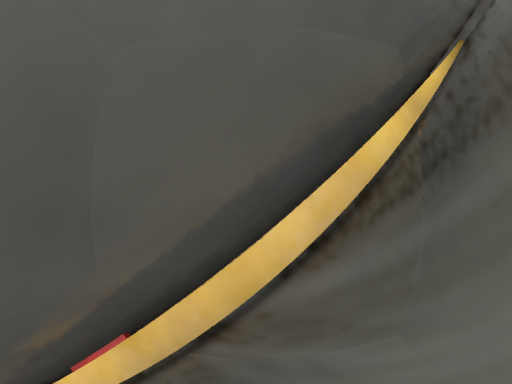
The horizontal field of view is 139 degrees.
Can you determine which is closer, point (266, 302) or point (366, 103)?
point (266, 302)

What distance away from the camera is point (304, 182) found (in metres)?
0.550

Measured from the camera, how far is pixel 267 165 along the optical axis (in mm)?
213

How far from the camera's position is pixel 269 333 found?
9.8 cm

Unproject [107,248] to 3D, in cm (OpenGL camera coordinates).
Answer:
(-9.7, -3.7, -11.1)

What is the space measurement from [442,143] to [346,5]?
4.74 inches

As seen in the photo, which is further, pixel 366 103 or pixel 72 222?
pixel 366 103

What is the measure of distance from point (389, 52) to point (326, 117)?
0.126 metres

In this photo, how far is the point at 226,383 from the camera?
0.220ft

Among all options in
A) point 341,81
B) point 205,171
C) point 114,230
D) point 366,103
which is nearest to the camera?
point 114,230

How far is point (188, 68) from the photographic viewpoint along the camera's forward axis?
0.205 ft

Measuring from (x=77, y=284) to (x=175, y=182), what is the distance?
0.382 feet

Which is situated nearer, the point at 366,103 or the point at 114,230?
the point at 114,230

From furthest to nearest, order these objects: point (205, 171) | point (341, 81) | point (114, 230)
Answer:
point (341, 81) > point (205, 171) > point (114, 230)

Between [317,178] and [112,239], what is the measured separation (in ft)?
2.317

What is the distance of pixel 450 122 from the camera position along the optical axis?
127 millimetres

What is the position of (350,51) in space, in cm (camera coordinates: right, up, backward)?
(7.3, 10.8, -12.6)

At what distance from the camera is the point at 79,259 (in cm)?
9.3

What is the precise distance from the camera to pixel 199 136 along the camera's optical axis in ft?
0.327

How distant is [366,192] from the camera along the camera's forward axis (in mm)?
269

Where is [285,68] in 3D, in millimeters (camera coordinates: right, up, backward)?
(16, 66, -99)

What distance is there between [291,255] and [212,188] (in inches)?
4.40

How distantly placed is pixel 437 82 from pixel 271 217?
0.692 m
